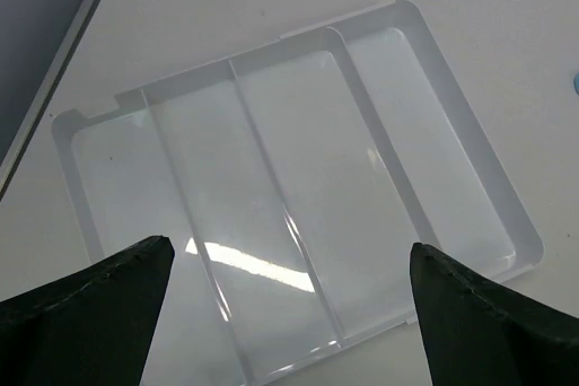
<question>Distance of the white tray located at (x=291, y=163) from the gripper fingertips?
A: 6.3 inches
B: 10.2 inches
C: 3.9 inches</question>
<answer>B</answer>
